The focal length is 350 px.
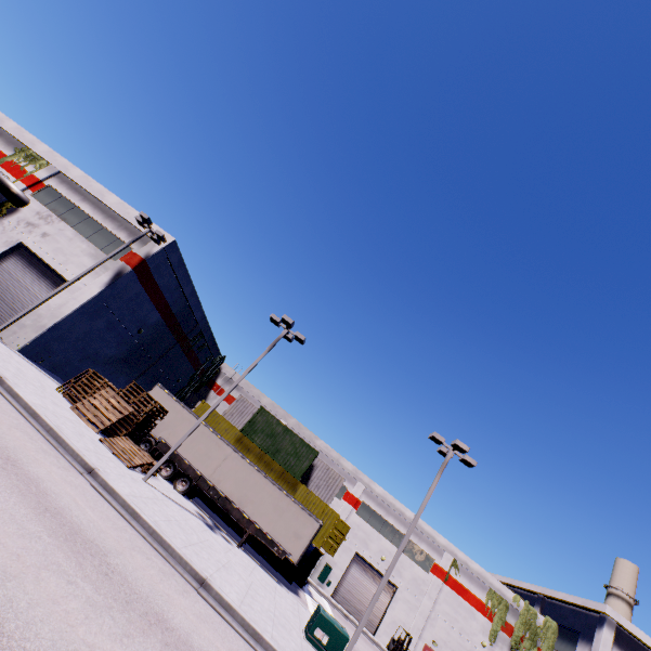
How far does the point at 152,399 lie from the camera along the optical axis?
19454 mm

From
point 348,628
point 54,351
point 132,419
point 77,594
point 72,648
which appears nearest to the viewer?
point 72,648

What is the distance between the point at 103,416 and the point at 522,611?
137 feet

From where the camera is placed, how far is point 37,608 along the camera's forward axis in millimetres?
4942

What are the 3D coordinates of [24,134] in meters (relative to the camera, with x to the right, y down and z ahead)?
(-23.48, -14.87, 27.34)

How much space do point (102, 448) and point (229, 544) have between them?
8.04 metres

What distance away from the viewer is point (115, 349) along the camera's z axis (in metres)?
26.0

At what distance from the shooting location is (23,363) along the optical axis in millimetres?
17720

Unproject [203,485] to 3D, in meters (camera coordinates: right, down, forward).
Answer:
(-7.10, 9.33, 20.38)

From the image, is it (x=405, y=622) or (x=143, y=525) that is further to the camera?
(x=405, y=622)

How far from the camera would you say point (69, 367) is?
23404mm

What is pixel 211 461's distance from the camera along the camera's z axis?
78.0ft

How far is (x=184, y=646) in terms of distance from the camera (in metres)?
6.97

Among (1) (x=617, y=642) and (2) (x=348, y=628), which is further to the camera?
(1) (x=617, y=642)

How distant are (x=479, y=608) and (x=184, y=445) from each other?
108ft

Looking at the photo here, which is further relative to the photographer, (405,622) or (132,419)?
(405,622)

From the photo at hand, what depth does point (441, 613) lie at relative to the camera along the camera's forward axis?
33.5m

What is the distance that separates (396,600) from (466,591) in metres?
7.14

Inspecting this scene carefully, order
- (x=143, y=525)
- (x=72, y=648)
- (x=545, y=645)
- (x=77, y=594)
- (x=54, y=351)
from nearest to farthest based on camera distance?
(x=72, y=648), (x=77, y=594), (x=143, y=525), (x=54, y=351), (x=545, y=645)

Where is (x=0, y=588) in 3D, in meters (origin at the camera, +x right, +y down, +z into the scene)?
(-4.34, 3.52, 4.75)

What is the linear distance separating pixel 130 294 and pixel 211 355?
16776 millimetres

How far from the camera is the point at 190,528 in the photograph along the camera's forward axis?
1438cm

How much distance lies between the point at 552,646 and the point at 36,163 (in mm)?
61138
